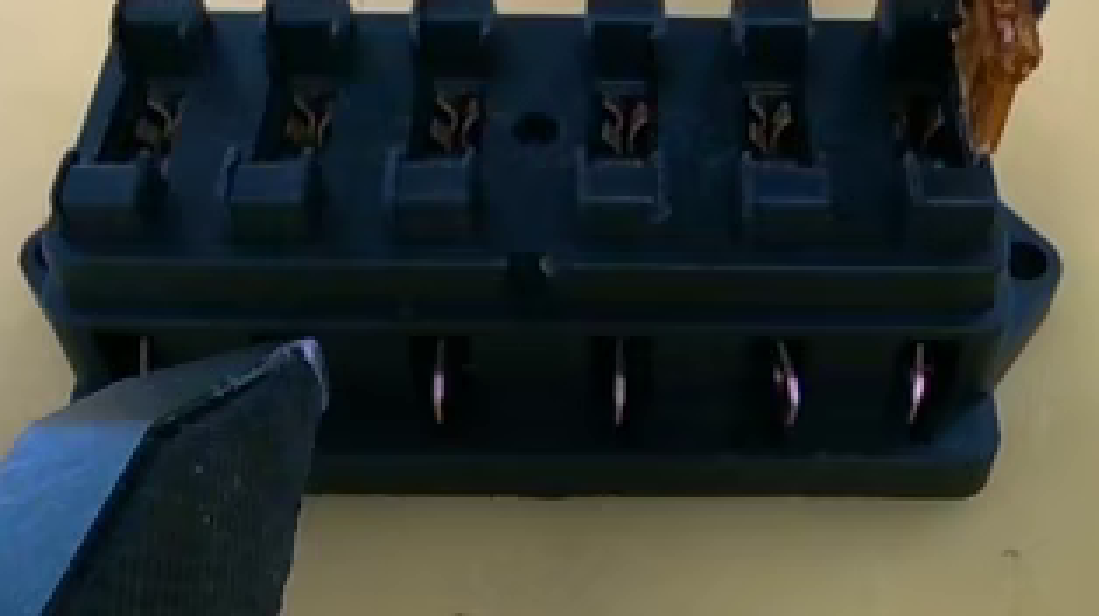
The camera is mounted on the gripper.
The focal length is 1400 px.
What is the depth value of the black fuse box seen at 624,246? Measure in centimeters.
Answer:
Approximately 13.2 cm.
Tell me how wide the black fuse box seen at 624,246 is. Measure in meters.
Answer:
Probably around 0.052 m.
